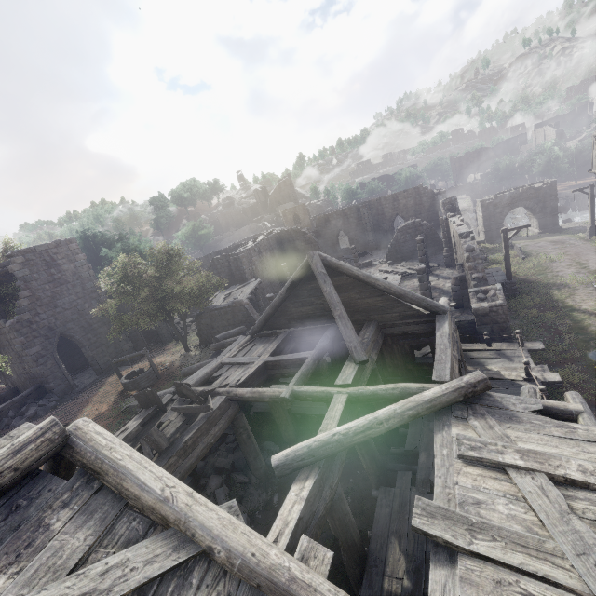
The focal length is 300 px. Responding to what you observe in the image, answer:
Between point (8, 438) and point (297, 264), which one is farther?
point (297, 264)

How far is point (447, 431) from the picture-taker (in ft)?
19.0

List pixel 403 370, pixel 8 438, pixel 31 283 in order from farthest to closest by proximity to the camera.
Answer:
pixel 31 283 > pixel 403 370 > pixel 8 438

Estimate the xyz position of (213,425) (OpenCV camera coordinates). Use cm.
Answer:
(-251, 379, 888)

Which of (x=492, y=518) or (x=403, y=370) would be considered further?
(x=403, y=370)

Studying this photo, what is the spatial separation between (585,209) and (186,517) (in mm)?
72948

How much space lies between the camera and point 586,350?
44.6 feet

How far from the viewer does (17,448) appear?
3.48 meters

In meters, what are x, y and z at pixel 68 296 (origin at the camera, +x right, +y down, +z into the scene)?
(-15.94, -0.10, 20.69)

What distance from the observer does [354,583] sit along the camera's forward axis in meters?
6.98

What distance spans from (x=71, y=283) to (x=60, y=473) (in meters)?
20.9

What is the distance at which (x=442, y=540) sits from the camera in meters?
4.00

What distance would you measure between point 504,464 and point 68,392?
948 inches

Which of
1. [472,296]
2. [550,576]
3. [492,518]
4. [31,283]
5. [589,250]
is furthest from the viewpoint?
[589,250]

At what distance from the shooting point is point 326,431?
6.81 meters

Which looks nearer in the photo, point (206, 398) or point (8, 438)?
point (8, 438)

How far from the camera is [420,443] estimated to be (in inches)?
373

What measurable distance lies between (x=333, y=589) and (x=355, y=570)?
4740mm

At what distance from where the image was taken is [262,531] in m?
9.31

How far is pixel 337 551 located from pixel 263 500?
2.86m

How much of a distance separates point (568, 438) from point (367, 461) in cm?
490

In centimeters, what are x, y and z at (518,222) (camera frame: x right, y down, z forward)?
(4093, -1410, 5538)

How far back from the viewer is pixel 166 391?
11312 mm
